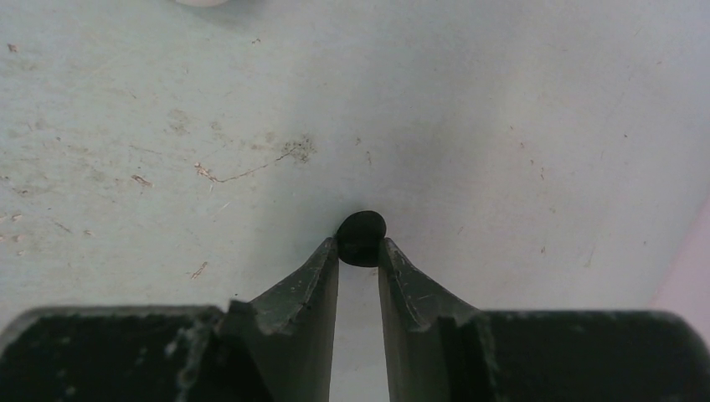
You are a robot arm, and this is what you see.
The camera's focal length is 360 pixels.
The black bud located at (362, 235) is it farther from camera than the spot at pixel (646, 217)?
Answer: Nope.
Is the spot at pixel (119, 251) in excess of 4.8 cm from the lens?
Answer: Yep.
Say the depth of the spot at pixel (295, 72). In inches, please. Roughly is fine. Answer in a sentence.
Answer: Looking through the camera, the spot at pixel (295, 72) is about 5 in away.
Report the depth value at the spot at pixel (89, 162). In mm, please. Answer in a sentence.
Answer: The camera sees the spot at pixel (89, 162) at a depth of 101 mm.
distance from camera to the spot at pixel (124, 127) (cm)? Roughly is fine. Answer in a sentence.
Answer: The spot at pixel (124, 127) lies at roughly 10 cm from the camera.
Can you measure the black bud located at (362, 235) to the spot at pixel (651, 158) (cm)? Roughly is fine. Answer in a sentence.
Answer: The black bud located at (362, 235) and the spot at pixel (651, 158) sit about 26 cm from each other.
